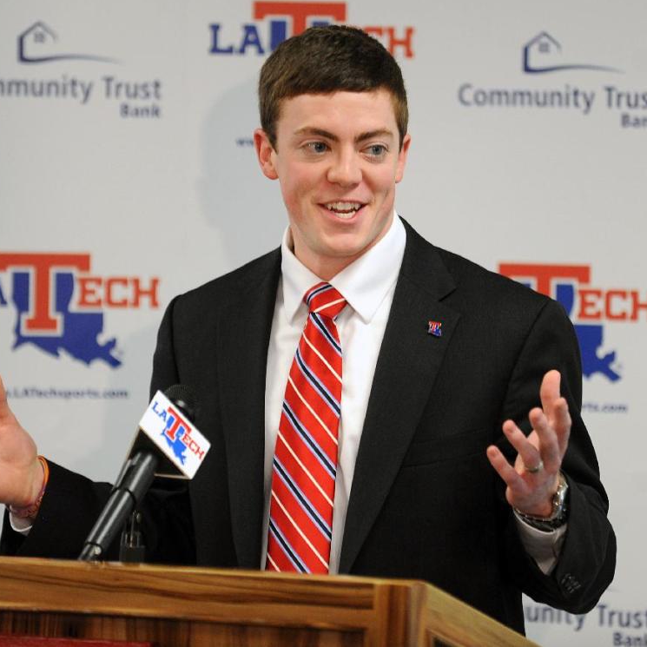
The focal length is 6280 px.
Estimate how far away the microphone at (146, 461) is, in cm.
594.3
